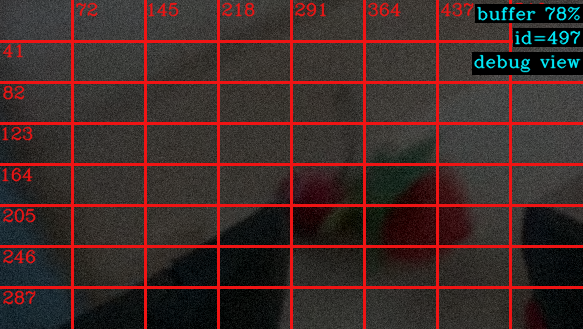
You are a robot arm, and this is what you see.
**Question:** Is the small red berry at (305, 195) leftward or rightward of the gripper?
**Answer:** left

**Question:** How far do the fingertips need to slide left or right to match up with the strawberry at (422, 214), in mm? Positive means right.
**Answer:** 7

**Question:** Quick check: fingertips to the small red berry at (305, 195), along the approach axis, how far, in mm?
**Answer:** 36

